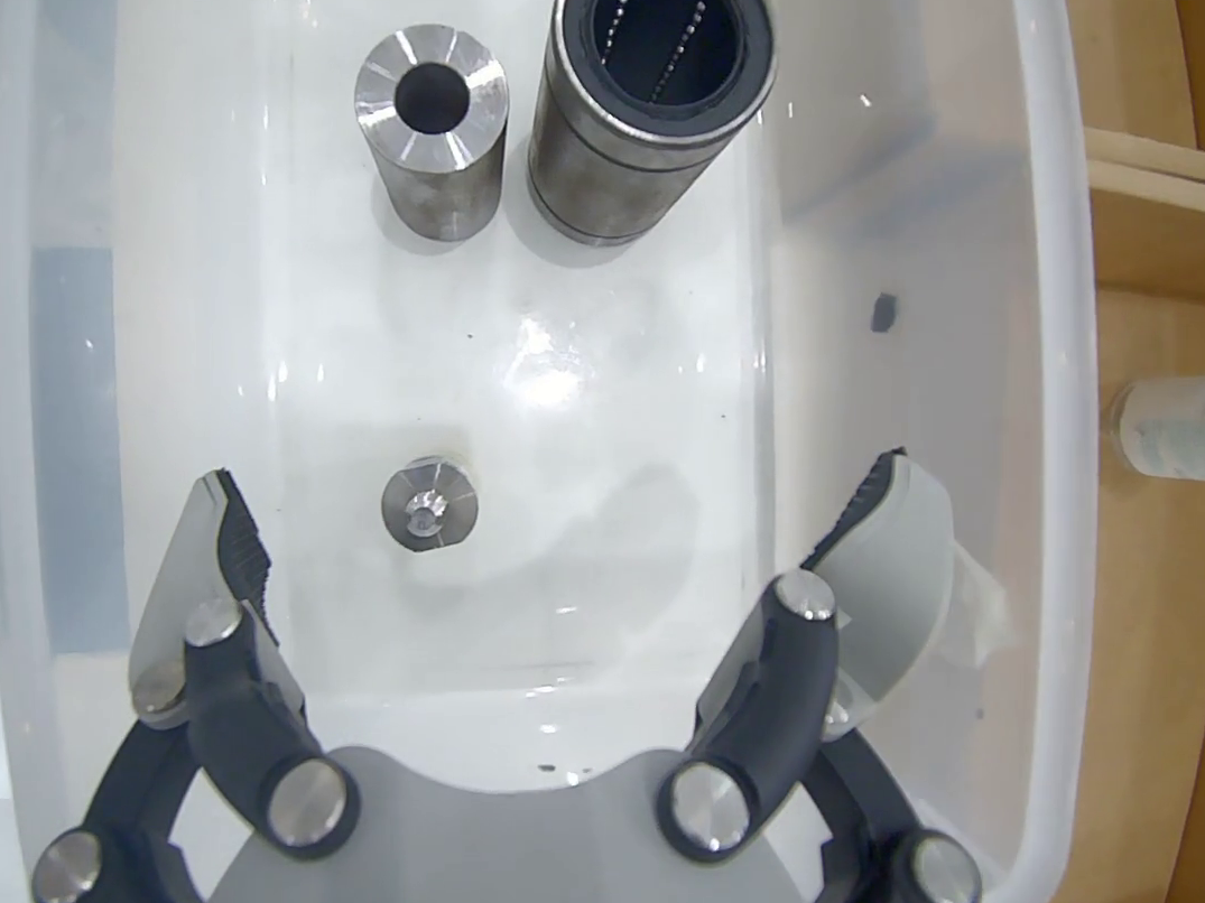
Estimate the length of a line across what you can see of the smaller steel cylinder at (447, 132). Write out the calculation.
Physical size ≈ 3.6 cm
Endpoints: (358, 125), (504, 138)
Size in the image = √((504 − 358)² + (138 − 125)²) = 147 px
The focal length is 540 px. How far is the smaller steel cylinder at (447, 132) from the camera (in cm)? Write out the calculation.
Distance = focal length × physical size / size in the image = 540 × 3.6 / 147 = 13.2 cm
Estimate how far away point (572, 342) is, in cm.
18.4
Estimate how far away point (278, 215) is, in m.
0.175
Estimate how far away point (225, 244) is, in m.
0.173
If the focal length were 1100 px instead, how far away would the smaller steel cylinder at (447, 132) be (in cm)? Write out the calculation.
Distance = focal length × physical size / size in the image = 1100 × 3.6 / 147 = 26.9 cm
